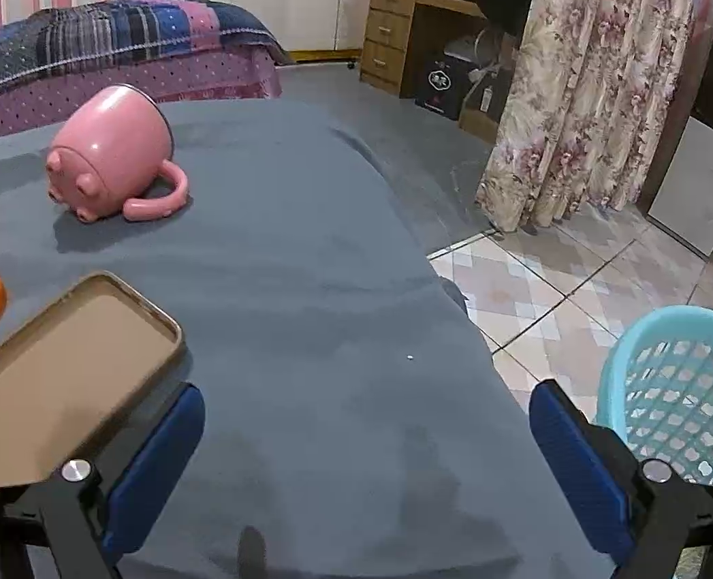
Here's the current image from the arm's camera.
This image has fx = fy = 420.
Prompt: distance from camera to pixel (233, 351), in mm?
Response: Depth: 180 millimeters.

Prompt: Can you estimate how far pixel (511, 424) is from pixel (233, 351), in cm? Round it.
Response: It comes to 13 centimeters.

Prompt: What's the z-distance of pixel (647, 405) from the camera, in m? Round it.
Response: It's 0.27 meters away.

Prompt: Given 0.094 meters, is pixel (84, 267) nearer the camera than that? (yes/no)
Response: no

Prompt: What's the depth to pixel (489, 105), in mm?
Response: 1740 millimeters.

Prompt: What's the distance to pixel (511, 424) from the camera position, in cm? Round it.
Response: It's roughly 17 centimeters from the lens.

